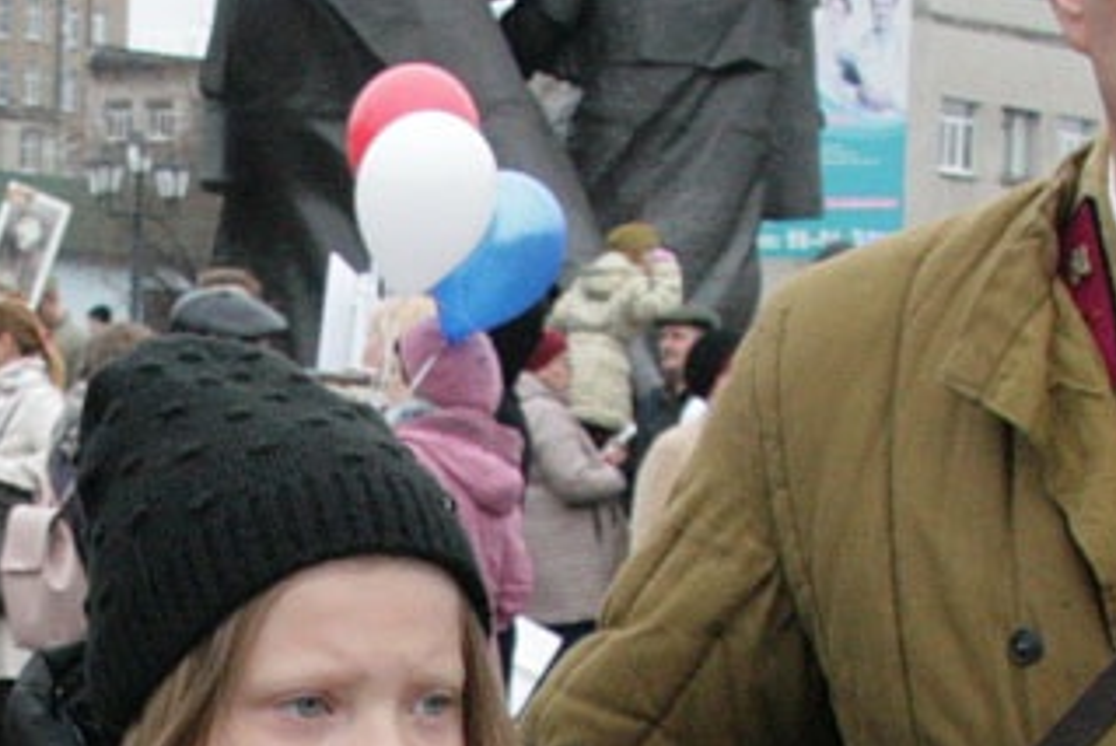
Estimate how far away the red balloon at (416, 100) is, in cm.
980.5
